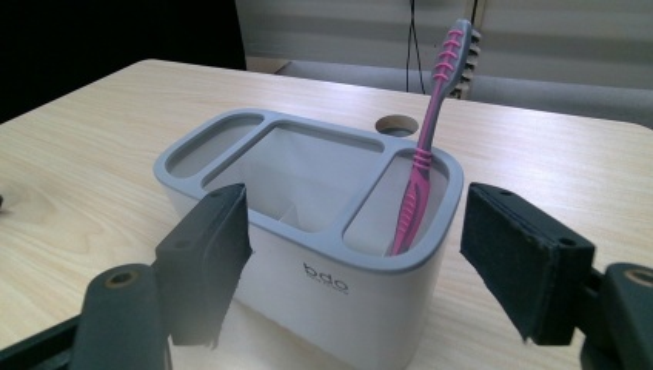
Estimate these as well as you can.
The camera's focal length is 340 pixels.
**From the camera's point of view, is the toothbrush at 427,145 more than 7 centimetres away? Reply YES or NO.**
YES

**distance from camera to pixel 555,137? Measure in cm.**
34.4 centimetres

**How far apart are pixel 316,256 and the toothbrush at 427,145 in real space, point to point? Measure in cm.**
7.7 centimetres

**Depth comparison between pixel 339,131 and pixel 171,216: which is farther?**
pixel 171,216

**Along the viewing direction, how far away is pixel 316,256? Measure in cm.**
12.6 centimetres

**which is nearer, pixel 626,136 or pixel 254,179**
pixel 254,179

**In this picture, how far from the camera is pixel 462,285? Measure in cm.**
23.0 centimetres

